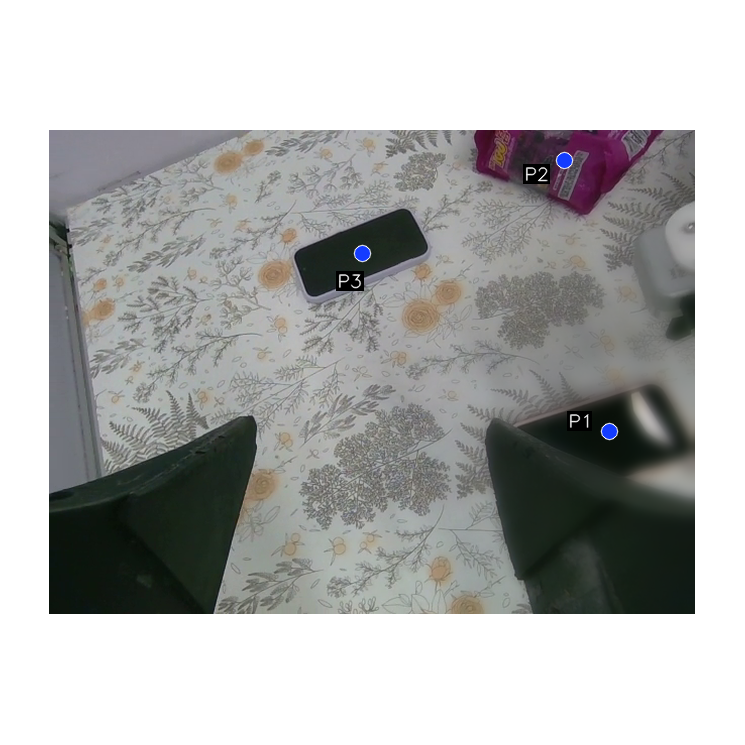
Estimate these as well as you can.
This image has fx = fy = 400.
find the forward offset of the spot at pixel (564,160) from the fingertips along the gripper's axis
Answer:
roughly 348 mm
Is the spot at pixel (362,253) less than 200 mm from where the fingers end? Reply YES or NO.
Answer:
NO
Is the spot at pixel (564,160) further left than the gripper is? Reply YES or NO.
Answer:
NO
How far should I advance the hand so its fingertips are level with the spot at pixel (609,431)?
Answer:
roughly 110 mm
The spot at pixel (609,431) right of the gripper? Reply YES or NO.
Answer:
YES
